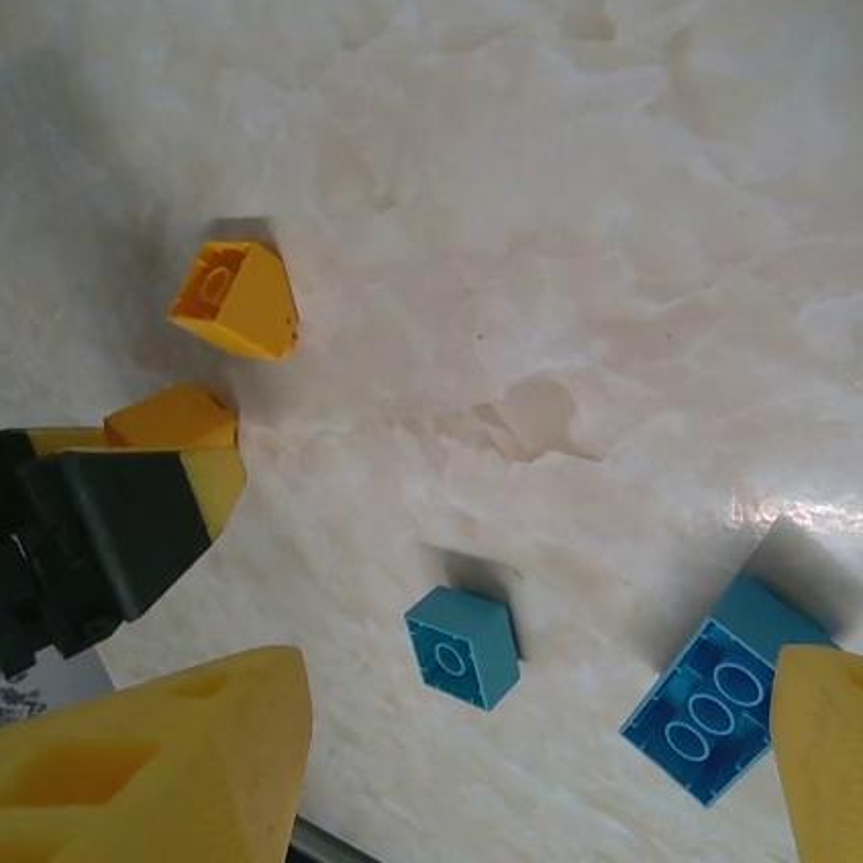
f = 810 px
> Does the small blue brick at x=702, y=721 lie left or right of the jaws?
I'm going with right.
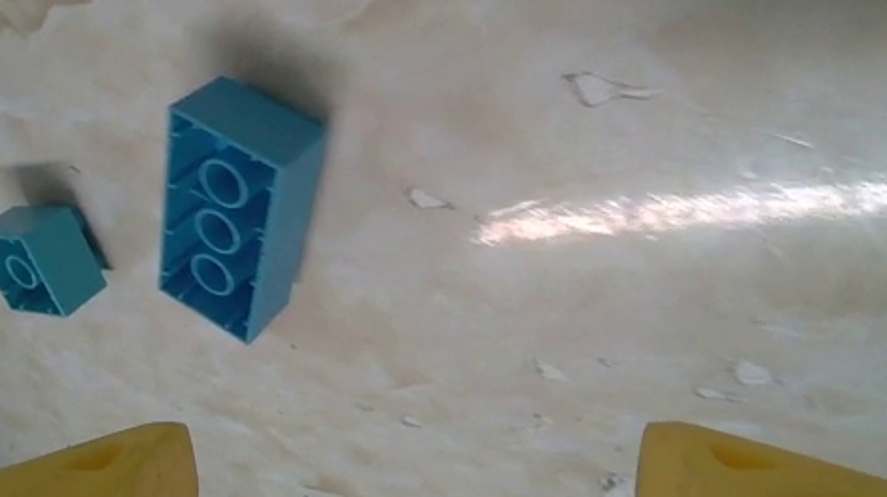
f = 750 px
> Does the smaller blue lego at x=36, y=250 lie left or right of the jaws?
I'm going with left.
